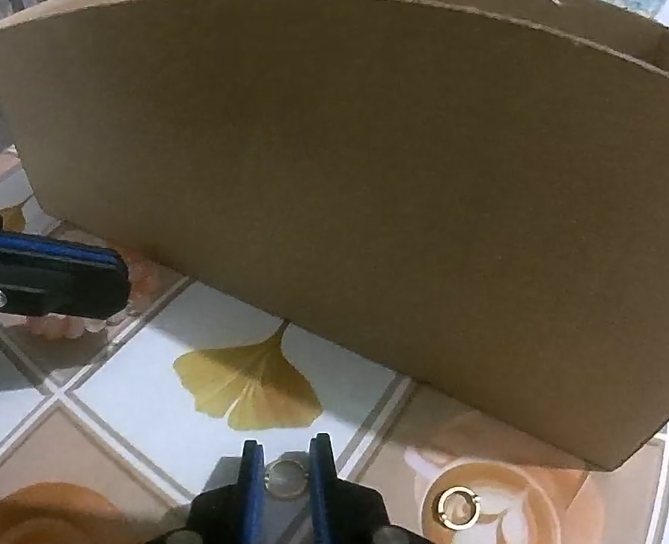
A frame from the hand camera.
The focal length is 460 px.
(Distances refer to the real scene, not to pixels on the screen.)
Going straight from the point at (350, 265) to the point at (501, 379) covers 5.2 cm.
Looking through the camera, the point at (599, 222) is about 7.8 cm away.
The range offset of the point at (350, 265) beyond the point at (207, 528) is 4.8 cm.
Measured in 3D, the distance from the point at (599, 222) to the point at (280, 48) is 7.3 cm.
Measured from the camera, the point at (501, 379) sits behind the point at (265, 12) by 3.5 cm.
Relative to the camera, the point at (560, 509) sits at a depth of 11.2 cm.
